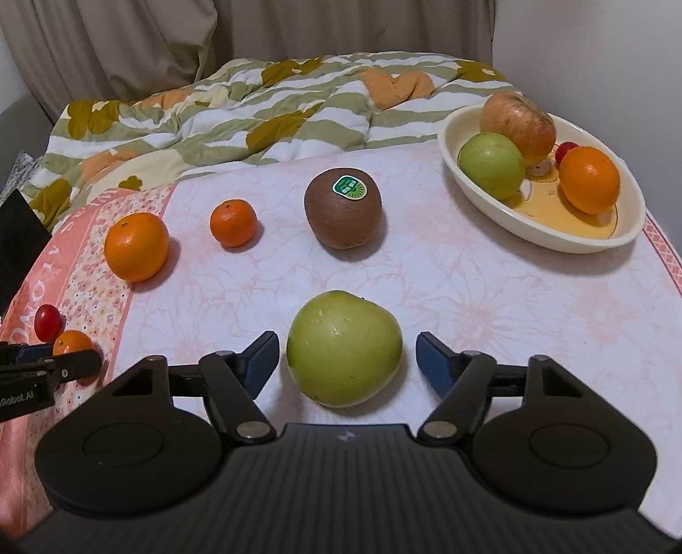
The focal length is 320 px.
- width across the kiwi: 5.0cm
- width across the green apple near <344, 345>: 4.7cm
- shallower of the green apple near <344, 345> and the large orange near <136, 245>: the green apple
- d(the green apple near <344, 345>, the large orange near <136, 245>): 17.5cm
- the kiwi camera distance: 19.5cm
